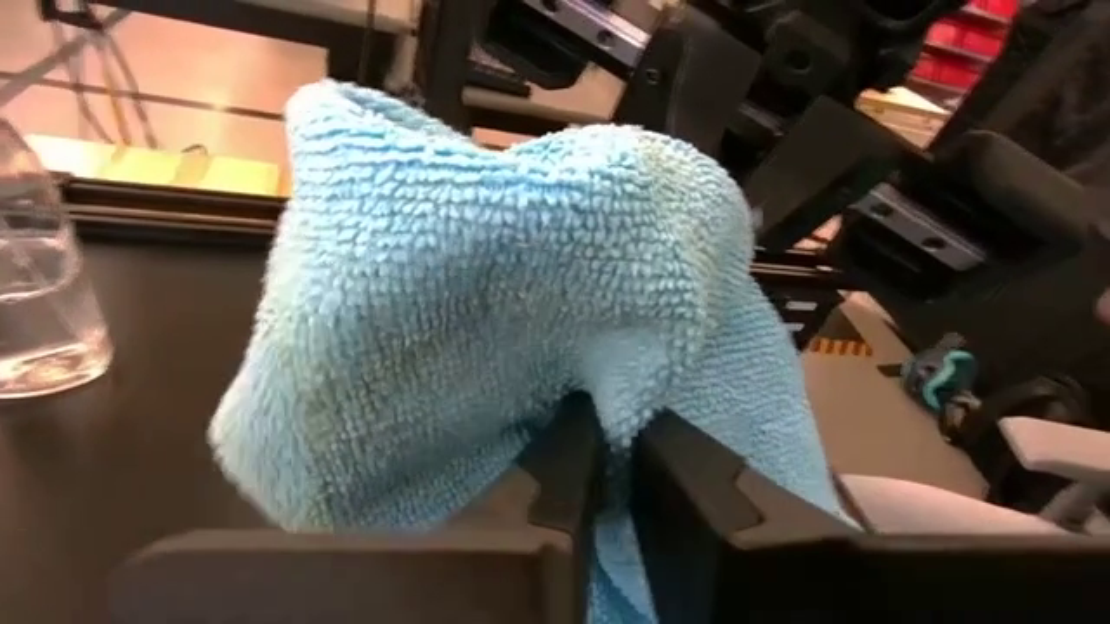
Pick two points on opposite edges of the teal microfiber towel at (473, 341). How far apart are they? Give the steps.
True span ≈ 10.6 cm
Opposite edges: (264, 291), (814, 423)
Apparent span = sqrt((814 - 264)^2 + (423 - 291)^2) = 566 px
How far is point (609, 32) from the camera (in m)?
0.174
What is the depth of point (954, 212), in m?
0.175
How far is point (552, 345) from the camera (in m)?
0.098
